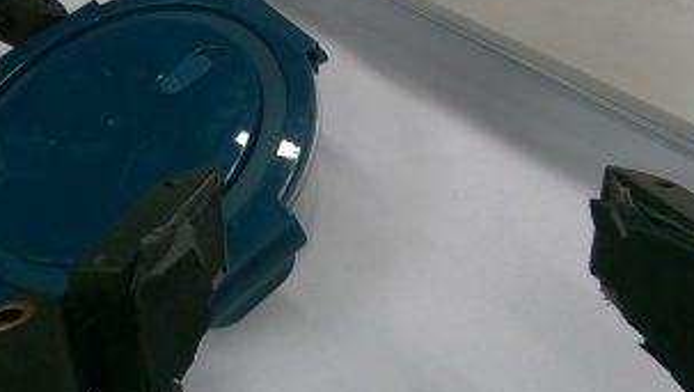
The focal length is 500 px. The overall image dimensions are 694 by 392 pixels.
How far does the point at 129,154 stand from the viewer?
0.177 meters

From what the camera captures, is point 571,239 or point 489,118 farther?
point 489,118

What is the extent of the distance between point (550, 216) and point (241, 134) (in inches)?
5.37

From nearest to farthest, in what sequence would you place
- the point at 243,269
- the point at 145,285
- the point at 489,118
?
the point at 145,285
the point at 243,269
the point at 489,118

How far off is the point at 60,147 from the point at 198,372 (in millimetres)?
102

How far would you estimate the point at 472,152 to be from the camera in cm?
23.7

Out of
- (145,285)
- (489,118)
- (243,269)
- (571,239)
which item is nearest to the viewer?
(145,285)

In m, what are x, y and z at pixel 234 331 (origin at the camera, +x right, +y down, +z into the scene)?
(-0.047, 0.056, 0.214)

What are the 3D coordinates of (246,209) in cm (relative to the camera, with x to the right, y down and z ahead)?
(-3.1, 0.4, 15.9)

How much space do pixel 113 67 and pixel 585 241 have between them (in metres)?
0.206

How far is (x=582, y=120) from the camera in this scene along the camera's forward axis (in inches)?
9.24

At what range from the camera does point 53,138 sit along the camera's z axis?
0.186 meters

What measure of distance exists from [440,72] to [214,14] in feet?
0.396

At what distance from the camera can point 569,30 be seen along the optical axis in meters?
0.241

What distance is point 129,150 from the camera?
17.8 centimetres

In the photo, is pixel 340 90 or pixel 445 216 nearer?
pixel 445 216

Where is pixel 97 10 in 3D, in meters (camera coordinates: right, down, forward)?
(-0.107, -0.080, 0.213)

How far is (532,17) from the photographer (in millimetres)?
248

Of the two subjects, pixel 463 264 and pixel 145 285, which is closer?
pixel 145 285

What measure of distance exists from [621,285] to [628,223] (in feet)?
0.038

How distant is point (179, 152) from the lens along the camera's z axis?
6.84 inches

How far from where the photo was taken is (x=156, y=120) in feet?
0.597

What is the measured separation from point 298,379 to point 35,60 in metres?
0.169
